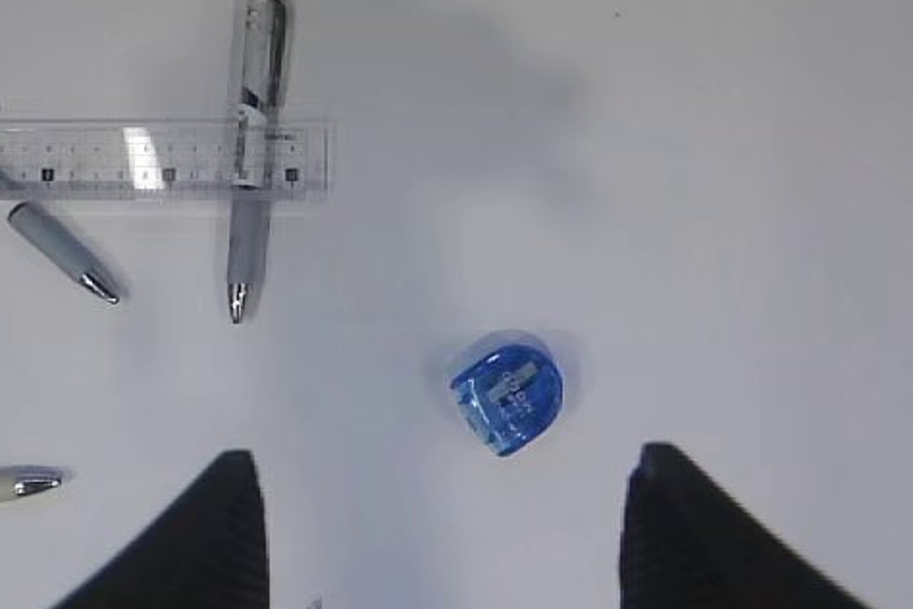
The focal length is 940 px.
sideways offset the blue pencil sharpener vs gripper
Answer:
3.1 cm to the right
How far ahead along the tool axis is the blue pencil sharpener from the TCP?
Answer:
20.9 cm
